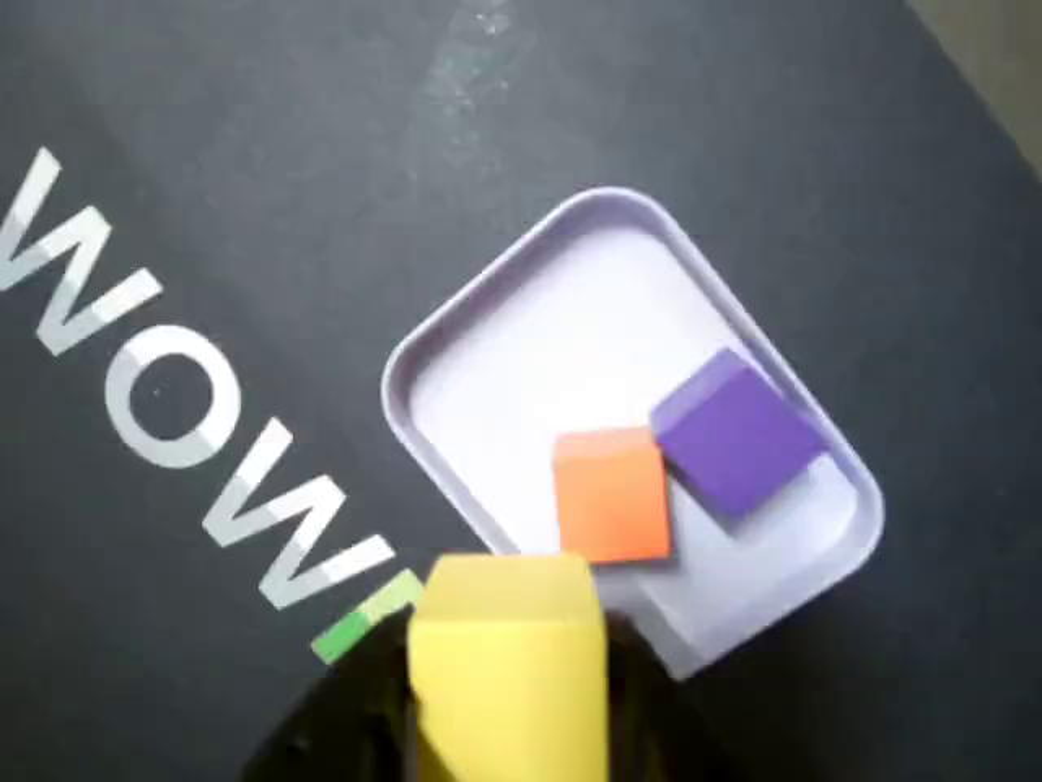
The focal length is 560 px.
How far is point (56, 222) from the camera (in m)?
0.16
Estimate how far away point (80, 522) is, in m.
0.17
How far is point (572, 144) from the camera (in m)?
0.15
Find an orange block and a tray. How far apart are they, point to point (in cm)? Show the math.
Orange block: at (609, 473), depth ≈ 13.2 cm
Tray: at (588, 321), depth ≈ 14.9 cm
Difference in the image plane ≈ 3.8 cm
Depth difference = 14.9 − 13.2 = 1.7 cm
Straight-line distance = √(difference in the image plane² + depth difference²) = √(3.8² + 1.7²) = 4.2 cm
